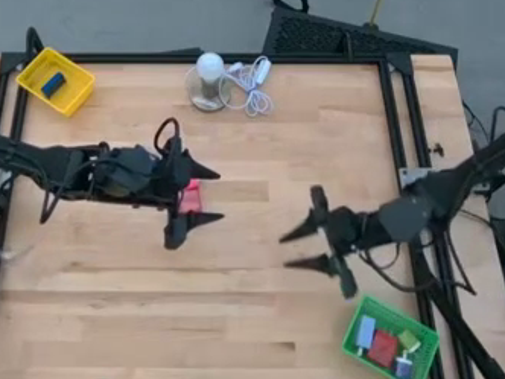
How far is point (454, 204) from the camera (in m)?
0.744
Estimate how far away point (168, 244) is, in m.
0.745
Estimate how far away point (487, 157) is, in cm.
73.2
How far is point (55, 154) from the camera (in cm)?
71.6
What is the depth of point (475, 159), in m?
0.740
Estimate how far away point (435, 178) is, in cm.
76.0
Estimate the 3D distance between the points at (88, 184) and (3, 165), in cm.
12.4
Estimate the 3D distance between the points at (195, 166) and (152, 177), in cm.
8.7
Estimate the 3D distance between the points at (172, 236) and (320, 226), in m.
0.248
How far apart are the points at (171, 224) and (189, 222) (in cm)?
2.8
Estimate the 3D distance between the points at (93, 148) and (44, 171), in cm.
7.8
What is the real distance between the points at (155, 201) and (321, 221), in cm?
27.0
